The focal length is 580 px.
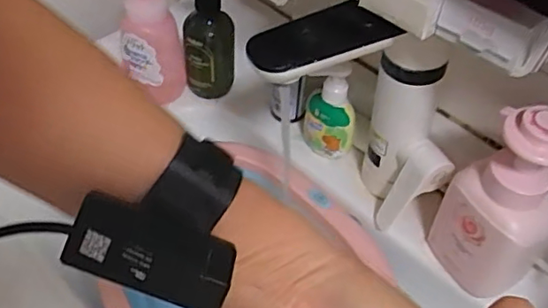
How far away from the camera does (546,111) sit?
1.482 ft

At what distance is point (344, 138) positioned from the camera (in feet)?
2.137

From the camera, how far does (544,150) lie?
0.445 metres

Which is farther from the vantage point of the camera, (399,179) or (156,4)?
(156,4)

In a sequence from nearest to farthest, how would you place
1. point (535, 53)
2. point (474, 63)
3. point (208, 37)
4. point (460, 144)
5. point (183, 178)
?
1. point (183, 178)
2. point (535, 53)
3. point (474, 63)
4. point (460, 144)
5. point (208, 37)

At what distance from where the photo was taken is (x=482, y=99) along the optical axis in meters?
0.601

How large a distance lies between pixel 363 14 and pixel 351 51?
3.5 cm

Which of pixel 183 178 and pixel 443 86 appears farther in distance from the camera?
pixel 443 86

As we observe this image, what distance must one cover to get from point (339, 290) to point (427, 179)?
31.3 centimetres

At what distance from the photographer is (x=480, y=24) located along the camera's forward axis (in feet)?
1.316

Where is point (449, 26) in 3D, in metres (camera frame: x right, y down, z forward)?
(0.127, -0.092, 0.418)

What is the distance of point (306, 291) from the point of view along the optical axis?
28.7 centimetres

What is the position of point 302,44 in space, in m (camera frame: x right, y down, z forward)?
(0.023, -0.086, 0.456)

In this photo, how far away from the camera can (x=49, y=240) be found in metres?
0.573

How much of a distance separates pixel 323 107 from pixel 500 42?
0.855ft

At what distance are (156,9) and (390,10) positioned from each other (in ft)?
1.098

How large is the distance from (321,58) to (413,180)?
19.8 centimetres

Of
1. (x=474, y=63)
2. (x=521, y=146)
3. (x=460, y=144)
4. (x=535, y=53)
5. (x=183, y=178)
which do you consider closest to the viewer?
(x=183, y=178)

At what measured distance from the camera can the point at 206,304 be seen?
24.0cm

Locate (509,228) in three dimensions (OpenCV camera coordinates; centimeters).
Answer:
(20.6, 6.5, 50.6)

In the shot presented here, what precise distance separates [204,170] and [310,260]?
2.78 inches

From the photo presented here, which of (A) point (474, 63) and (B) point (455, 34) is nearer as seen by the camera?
(B) point (455, 34)

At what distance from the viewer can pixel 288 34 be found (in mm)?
466
